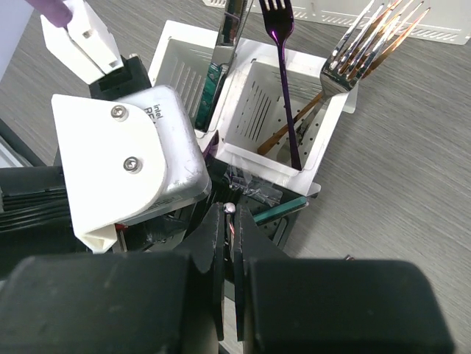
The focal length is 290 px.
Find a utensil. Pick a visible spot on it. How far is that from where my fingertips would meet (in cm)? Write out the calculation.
Where the fingertips would meet: at (231, 211), depth ≈ 14.9 cm
Utensil: at (231, 15), depth ≈ 21.5 cm
Forward = object depth - fingertip depth = 21.5 - 14.9 = 6.6 cm
Right of the fingertips ≈ -0.1 cm
Down from the fingertips ≈ -13.9 cm
Distance = √(forward² + right² + down²) = √(6.6² + (-0.1)² + (-13.9)²) = 15.4 cm
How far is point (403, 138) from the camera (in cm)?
31.9
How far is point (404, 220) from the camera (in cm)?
31.6
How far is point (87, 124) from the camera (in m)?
0.095
